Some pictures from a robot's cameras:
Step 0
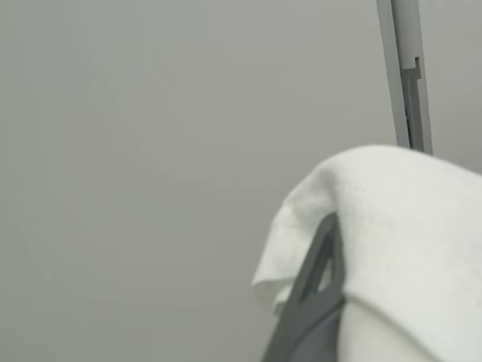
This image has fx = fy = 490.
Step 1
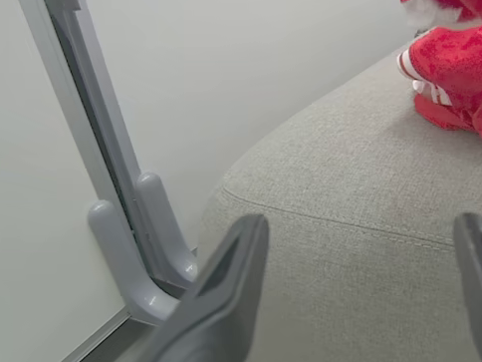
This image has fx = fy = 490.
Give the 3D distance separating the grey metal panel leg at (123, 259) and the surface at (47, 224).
4.7 inches
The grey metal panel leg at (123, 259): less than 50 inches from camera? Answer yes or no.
Yes
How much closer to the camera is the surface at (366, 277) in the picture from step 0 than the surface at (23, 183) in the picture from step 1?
21.9 inches
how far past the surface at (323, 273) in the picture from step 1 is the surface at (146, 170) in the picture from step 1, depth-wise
15.2 inches
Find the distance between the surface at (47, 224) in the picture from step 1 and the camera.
25.7 inches
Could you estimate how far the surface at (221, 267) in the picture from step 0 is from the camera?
26.7 inches
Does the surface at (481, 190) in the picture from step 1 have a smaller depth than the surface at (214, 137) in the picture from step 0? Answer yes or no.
Yes
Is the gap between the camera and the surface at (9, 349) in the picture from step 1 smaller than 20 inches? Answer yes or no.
No
